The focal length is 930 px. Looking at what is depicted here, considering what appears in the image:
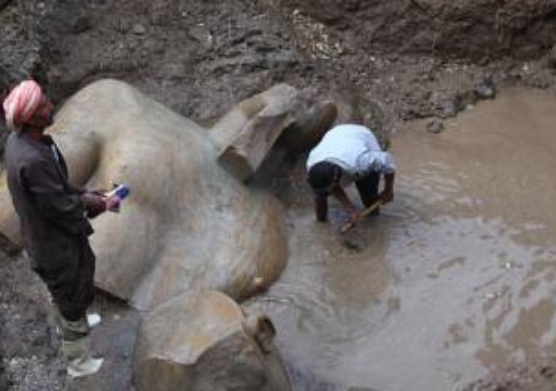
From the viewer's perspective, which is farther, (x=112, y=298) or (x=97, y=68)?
(x=97, y=68)

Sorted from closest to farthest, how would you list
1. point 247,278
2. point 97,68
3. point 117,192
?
point 117,192, point 247,278, point 97,68

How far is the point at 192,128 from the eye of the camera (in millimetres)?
5632

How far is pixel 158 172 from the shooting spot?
513 cm

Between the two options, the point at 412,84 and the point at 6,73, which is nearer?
the point at 6,73

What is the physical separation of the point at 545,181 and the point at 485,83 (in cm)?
108

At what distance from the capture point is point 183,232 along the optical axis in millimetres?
5108

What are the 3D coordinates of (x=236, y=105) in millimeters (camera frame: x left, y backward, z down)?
(270, -6015, -589)

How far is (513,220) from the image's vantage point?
5.70 m

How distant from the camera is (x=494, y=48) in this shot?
22.5ft

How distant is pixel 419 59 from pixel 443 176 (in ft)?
4.05

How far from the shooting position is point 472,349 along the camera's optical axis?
4.91 m

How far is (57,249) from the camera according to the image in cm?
424

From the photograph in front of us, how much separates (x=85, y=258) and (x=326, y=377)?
4.40 feet

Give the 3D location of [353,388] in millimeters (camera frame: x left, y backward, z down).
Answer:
(-360, -4669, 938)

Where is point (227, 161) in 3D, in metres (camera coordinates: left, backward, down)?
(0.30, -5.49, -0.20)

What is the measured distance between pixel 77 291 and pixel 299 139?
6.62 ft

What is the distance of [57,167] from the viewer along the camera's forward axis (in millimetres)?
4085

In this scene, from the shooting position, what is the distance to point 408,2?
22.5ft

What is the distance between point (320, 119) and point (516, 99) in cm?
157

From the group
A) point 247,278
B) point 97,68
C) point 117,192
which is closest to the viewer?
point 117,192

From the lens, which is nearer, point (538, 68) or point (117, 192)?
point (117, 192)

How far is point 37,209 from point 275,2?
3.44 meters
